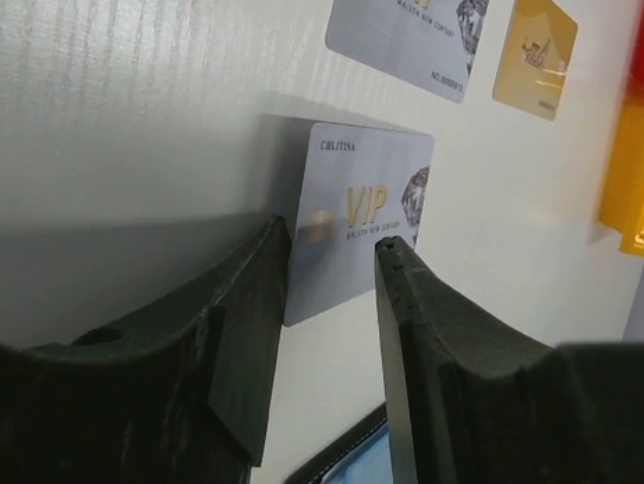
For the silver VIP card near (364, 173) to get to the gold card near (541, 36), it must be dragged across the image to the right.
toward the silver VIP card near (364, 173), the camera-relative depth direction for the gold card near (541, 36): closer
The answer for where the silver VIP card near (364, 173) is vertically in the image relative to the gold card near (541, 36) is down.
